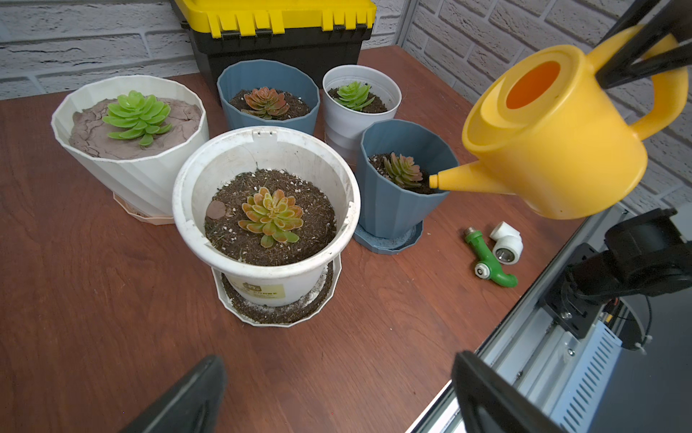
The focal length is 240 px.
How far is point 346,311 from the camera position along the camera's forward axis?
0.323 meters

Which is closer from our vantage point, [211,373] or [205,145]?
[211,373]

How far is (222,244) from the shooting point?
0.233m

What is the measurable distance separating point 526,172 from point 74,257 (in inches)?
19.25

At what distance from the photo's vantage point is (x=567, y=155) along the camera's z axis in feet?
0.573

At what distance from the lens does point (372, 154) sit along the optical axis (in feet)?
1.259

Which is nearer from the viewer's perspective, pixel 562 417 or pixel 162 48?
pixel 562 417

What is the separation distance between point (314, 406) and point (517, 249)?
370 millimetres

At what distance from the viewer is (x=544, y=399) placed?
0.313 meters

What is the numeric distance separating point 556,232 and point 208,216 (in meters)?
0.605

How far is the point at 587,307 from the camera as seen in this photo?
0.382 metres

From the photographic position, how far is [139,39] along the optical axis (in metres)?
0.477

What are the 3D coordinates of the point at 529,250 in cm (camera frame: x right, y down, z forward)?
(34.2, 4.5, 44.0)

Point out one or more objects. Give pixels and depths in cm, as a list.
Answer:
- pinkish succulent [402,170]: 35.5 cm

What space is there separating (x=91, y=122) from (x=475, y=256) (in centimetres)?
54.6

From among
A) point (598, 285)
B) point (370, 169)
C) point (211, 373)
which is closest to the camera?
point (211, 373)

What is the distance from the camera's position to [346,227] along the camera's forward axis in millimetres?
214

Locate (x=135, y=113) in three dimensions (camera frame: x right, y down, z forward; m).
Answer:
(-0.221, -0.111, 0.261)
